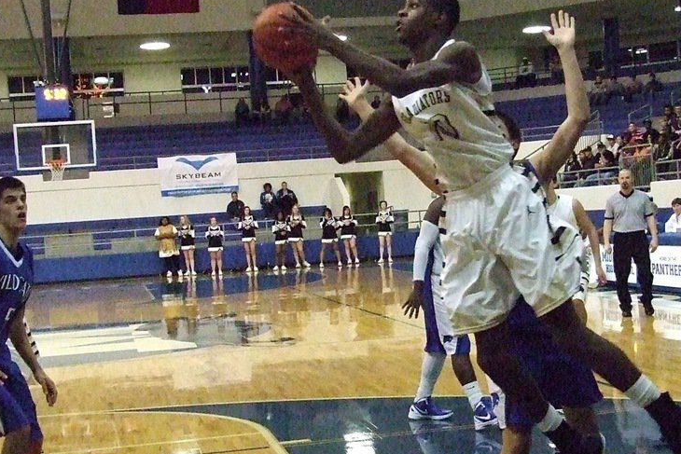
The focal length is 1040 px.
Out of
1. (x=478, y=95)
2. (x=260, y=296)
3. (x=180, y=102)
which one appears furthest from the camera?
(x=180, y=102)

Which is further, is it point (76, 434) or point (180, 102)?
point (180, 102)

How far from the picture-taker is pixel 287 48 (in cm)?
343

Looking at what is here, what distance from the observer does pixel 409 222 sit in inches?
1162

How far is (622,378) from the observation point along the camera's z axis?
378 cm

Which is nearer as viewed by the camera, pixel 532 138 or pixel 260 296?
pixel 260 296

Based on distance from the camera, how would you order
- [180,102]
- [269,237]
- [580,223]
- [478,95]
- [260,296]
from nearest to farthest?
[478,95], [580,223], [260,296], [269,237], [180,102]

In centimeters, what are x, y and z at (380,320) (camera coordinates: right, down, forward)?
(52, 123, 1360)

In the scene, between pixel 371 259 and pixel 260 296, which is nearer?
pixel 260 296

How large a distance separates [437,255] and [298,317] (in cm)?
809

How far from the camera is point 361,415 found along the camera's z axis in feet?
24.3

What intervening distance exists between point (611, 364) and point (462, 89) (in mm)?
1144

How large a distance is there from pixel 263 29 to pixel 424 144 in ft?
2.39

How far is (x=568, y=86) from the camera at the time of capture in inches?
169

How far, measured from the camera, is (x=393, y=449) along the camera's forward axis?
20.4 feet

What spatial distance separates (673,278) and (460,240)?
1147 centimetres

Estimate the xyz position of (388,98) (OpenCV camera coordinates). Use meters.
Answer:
(0.17, -0.46, 3.74)

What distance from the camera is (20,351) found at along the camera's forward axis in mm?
5354

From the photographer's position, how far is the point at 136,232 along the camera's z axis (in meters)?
27.0

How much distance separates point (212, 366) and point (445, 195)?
22.4ft

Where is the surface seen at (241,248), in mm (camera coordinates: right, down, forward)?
(-2579, 560, 26986)

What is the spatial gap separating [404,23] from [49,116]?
1998cm

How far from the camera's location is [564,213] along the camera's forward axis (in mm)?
5525
